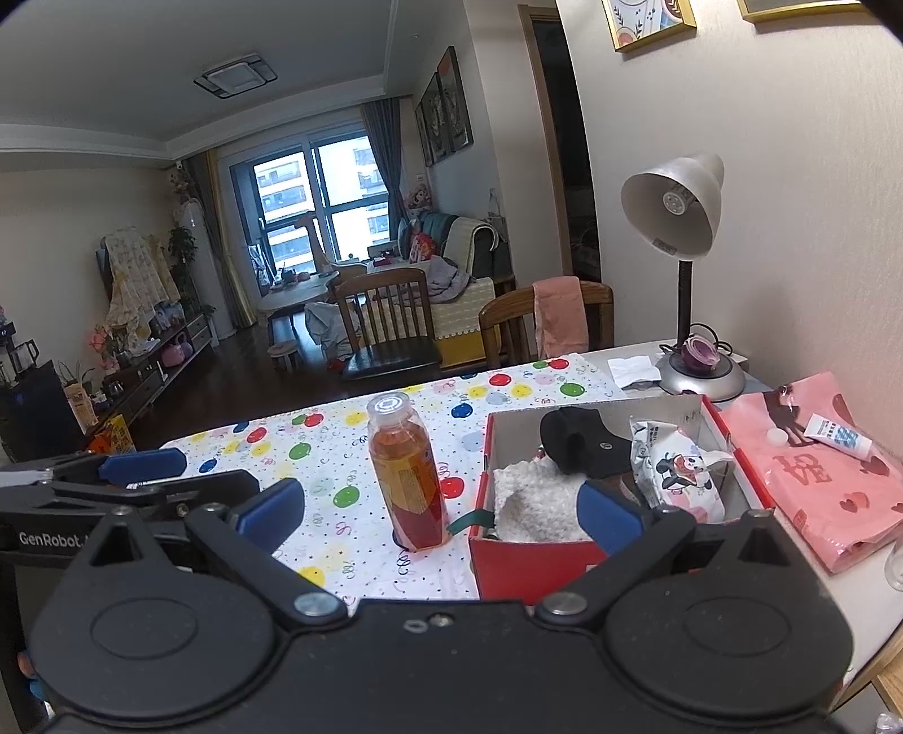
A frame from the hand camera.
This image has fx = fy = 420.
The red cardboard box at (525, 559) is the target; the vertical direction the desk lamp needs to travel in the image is down.
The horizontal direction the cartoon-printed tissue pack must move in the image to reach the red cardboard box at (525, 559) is left.
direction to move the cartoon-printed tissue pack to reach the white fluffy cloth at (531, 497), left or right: left
